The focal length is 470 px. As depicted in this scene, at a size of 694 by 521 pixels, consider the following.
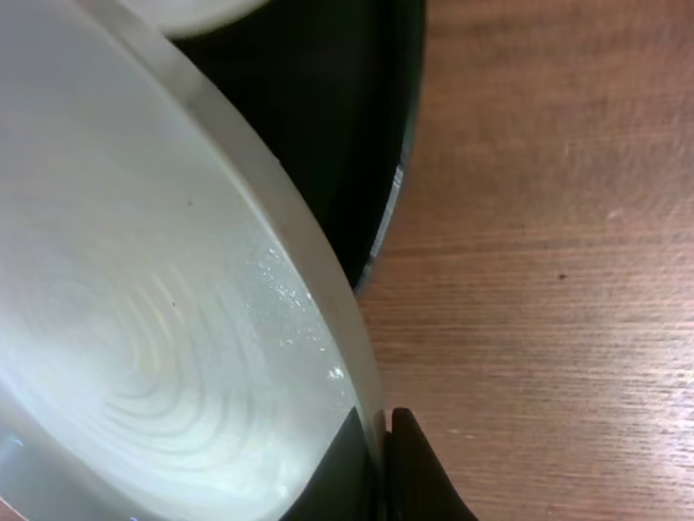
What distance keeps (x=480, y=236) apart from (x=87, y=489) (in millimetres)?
156

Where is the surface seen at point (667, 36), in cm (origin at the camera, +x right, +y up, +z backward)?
(9.1, 6.3, -12.6)

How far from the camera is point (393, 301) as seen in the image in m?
0.169

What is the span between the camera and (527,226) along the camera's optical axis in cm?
15.0

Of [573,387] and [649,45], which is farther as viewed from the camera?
[573,387]

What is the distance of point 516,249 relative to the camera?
0.500 ft

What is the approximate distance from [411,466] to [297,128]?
0.397 feet

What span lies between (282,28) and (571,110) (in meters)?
0.095

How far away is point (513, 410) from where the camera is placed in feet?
0.549

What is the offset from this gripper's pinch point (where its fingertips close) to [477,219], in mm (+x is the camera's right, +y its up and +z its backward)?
(37, 48, -59)

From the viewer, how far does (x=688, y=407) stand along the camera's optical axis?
150mm

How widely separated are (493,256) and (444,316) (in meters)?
0.028

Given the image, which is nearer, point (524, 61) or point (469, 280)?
point (524, 61)

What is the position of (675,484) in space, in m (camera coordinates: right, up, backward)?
(0.117, -0.079, -0.158)

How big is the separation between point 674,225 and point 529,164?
0.048 meters

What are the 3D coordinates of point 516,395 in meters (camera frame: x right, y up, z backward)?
(0.062, -0.049, -0.165)

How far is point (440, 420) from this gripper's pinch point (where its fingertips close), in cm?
9.1

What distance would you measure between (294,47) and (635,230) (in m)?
0.124

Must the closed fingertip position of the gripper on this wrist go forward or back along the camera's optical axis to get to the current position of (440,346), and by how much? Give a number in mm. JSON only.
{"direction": "forward", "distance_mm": 74}

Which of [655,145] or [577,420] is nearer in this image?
[655,145]

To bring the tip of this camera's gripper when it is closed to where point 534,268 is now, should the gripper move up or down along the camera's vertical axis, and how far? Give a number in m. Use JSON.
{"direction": "up", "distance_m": 0.032}

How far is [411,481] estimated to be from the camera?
6.3cm

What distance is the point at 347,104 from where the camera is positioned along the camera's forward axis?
152 millimetres

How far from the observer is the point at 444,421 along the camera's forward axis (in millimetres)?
176

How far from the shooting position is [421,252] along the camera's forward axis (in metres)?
0.162
